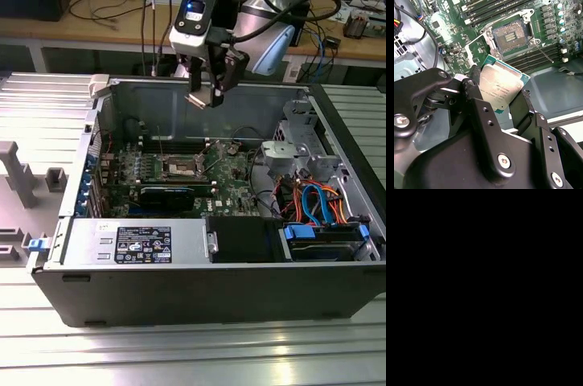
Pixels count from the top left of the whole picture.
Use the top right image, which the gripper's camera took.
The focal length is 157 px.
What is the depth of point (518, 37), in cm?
29.5
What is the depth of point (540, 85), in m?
0.303
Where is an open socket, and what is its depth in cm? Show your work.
Location: (510, 37)
Edge pixels: (488, 44), (531, 27)
Size in the image = sqrt((531 - 488)^2 + (44 - 27)^2) = 46 px
Real size: about 8.6 cm
Distance = focal length * real size / size in the image = 157 * 8.6 / 46 = 29.4 cm
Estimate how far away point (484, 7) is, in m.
0.268
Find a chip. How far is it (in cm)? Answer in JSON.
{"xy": [498, 82], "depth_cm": 14.6}
